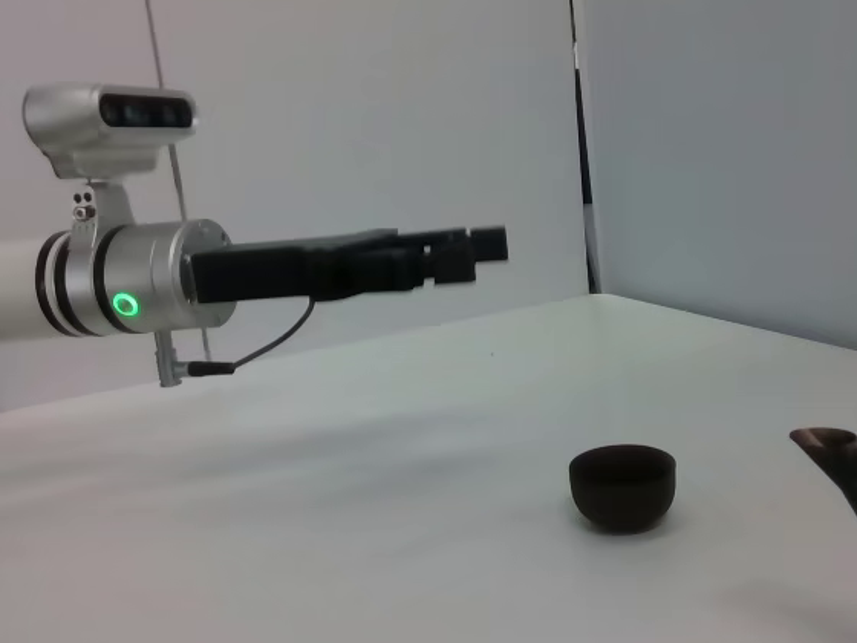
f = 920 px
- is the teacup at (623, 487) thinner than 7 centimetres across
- yes
